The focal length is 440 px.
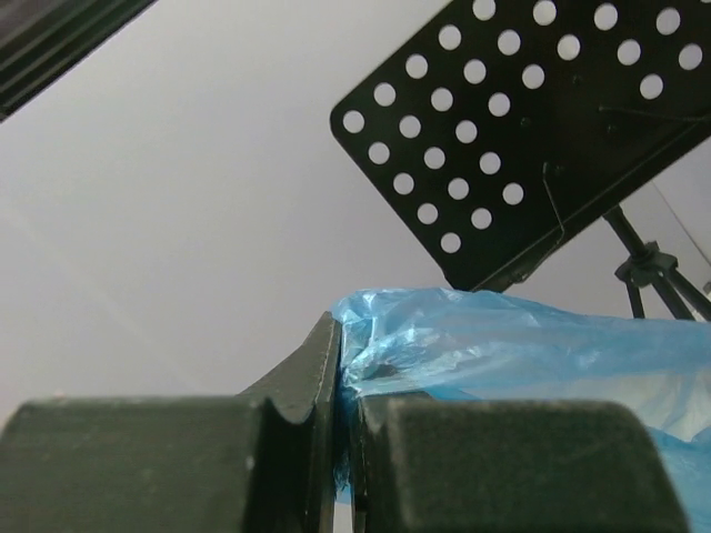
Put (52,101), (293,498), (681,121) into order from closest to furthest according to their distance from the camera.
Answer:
(293,498) < (681,121) < (52,101)

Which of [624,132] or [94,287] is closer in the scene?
[624,132]

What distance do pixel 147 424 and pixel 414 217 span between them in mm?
472

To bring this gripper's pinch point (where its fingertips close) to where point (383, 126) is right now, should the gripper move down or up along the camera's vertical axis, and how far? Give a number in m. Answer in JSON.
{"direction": "up", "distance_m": 0.174}

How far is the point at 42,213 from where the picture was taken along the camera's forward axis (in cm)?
58.1

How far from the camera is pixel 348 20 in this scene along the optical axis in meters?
0.622

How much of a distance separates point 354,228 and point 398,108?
0.235m

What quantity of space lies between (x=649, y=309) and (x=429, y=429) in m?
0.981

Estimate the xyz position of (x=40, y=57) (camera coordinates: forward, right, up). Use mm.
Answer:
(2359, -1679, 1170)

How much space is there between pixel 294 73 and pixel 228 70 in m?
0.092

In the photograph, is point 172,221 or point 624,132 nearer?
point 624,132

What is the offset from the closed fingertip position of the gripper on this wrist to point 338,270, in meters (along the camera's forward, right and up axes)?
(0.524, -0.012, 0.018)

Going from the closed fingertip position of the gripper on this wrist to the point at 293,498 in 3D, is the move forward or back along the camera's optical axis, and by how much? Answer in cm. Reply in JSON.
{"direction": "back", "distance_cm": 10.0}

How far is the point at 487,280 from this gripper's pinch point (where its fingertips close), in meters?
0.386

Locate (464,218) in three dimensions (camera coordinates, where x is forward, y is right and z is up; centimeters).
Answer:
(48.7, 13.2, 5.9)

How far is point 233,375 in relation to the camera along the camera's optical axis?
25.78 inches

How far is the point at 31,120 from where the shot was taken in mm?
567

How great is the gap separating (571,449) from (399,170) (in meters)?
0.466

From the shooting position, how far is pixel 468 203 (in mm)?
484

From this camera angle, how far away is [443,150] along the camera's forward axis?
0.472 m

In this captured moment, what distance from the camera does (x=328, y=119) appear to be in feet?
2.082

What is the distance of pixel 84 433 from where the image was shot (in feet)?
0.105

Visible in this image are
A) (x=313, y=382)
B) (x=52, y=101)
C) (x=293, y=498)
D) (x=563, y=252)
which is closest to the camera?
(x=293, y=498)

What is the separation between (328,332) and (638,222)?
89.1 centimetres

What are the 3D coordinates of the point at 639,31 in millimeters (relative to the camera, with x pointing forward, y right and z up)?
(432, 294, 240)

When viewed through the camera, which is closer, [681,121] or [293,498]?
[293,498]

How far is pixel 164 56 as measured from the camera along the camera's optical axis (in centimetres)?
58.6
